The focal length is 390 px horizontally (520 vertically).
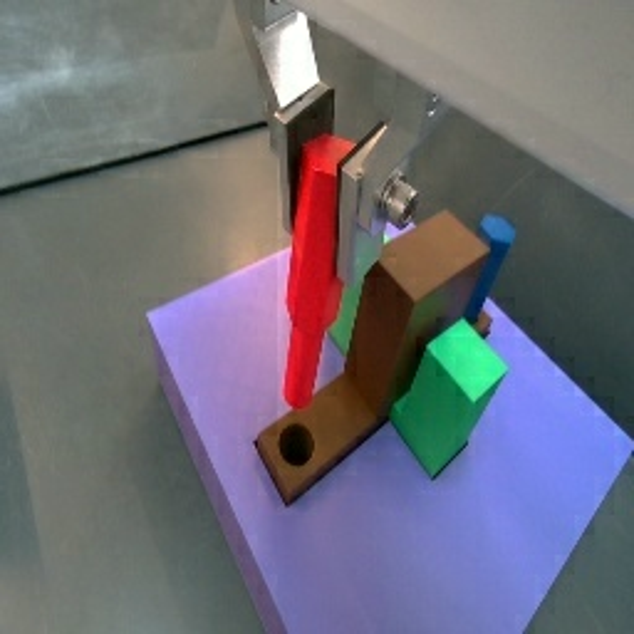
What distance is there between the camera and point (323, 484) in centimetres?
20.5

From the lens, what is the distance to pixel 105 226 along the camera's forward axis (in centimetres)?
37.3

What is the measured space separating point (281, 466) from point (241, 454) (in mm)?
25

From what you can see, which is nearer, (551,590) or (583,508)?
(583,508)

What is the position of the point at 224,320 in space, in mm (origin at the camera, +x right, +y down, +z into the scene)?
(-57, 2, 258)

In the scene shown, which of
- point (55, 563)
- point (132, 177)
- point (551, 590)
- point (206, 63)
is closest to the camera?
point (55, 563)

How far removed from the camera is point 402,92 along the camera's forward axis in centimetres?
9.6

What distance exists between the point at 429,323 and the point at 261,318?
0.382 feet

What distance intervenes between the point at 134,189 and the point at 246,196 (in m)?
0.118

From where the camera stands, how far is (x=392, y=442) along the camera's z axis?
224 millimetres

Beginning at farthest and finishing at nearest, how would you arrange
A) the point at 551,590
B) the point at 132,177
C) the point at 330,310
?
1. the point at 132,177
2. the point at 551,590
3. the point at 330,310

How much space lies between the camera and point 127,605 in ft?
0.689

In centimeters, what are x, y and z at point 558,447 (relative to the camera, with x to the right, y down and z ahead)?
(15.4, 6.1, 23.7)

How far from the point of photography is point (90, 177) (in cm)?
41.2

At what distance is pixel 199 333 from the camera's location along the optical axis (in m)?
0.249

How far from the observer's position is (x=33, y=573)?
212 mm

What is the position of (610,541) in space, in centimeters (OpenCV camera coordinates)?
(21.0, 11.8, 26.7)

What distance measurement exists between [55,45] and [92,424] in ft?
1.061

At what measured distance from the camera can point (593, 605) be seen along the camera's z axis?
24.3cm

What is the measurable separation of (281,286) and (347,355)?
3.10 inches

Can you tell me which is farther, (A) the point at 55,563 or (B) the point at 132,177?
(B) the point at 132,177

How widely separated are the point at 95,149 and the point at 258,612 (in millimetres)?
386
